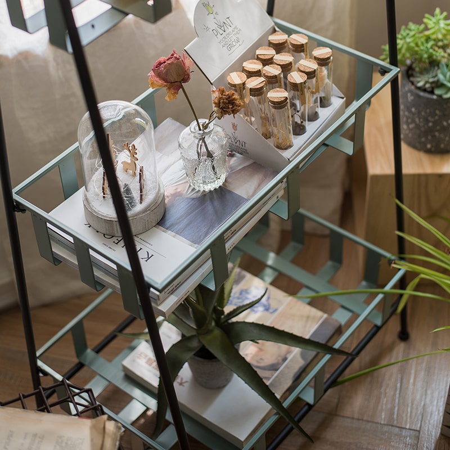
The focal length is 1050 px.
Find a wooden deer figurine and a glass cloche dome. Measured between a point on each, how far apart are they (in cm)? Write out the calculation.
Wooden deer figurine: at (132, 159), depth ≈ 119.5 cm
Glass cloche dome: at (126, 166), depth ≈ 119.4 cm
Offset across the image ≈ 1.0 cm
Depth offset = 119.5 − 119.4 = 0.1 cm
Distance = √(offset across the image² + depth offset²) = √(1.0² + 0.1²) = 1.0 cm
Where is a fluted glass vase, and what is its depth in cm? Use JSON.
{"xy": [204, 155], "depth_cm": 119.8}
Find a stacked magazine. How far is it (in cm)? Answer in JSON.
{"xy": [173, 225], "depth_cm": 118.4}
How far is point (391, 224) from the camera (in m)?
1.693
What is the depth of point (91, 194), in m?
1.192
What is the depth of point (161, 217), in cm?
119.2
